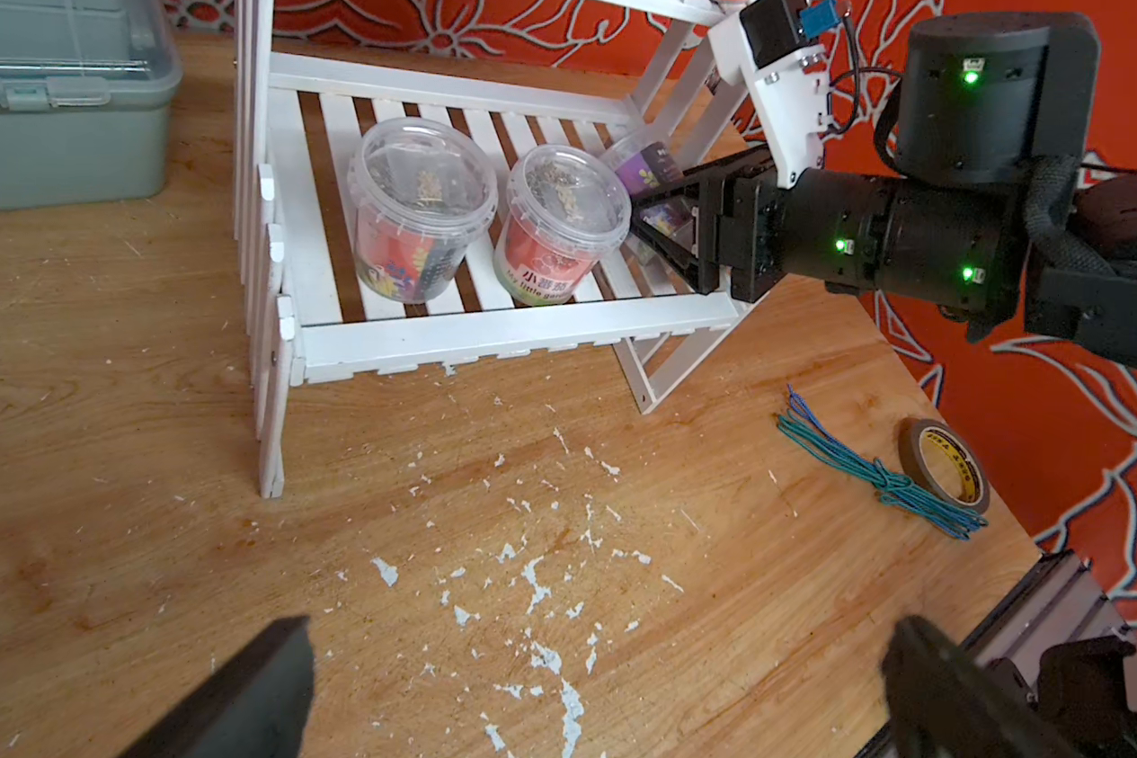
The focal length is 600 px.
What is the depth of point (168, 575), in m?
0.320
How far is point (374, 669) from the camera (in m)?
0.336
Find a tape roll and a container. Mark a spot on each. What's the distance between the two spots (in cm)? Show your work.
Tape roll: pixel (933, 437), depth ≈ 65.6 cm
Container: pixel (423, 182), depth ≈ 29.2 cm
Offset in the image plane ≈ 49.0 cm
Depth offset = 65.6 − 29.2 = 36.4 cm
Distance = √(offset in the image plane² + depth offset²) = √(49.0² + 36.4²) = 61.0 cm
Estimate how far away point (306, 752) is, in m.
0.304
